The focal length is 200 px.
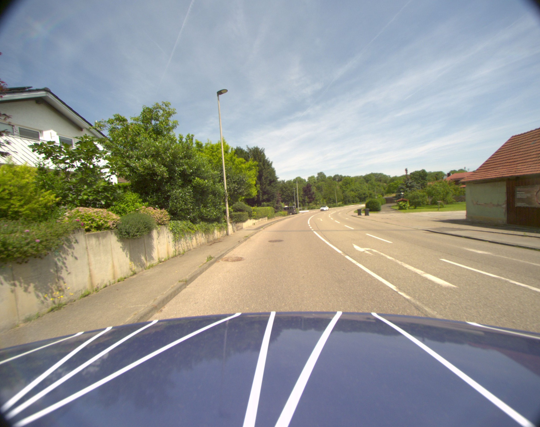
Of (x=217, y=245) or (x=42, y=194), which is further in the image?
(x=217, y=245)

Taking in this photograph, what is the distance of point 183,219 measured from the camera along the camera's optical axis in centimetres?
718

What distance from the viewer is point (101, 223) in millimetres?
4147

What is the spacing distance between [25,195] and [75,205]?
1445 millimetres

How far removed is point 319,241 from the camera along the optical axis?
1046 cm

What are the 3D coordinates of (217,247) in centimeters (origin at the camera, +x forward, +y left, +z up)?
(852, 225, -147)

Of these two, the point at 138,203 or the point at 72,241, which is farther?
the point at 138,203

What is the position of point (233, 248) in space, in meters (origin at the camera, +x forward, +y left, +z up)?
(8.35, 1.56, -1.47)

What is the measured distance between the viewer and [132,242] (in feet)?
14.3

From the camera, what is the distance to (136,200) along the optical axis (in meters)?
6.11

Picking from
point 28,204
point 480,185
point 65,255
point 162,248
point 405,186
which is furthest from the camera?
point 405,186

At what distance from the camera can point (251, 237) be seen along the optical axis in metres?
11.7

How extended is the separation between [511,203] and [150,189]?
23377 millimetres

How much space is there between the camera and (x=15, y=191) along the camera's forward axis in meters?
3.23

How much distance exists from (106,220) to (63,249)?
123cm

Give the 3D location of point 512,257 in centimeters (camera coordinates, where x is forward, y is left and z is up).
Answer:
(628, -796, -145)

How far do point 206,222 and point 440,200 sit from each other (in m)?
45.9

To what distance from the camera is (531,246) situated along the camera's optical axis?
23.8 ft

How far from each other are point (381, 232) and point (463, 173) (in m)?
61.6

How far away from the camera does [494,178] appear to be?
51.0ft

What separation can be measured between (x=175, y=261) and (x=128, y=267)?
1943 millimetres

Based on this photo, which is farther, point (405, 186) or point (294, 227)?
point (405, 186)

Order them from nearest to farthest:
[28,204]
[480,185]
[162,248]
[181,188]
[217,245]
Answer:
[28,204] → [162,248] → [181,188] → [217,245] → [480,185]
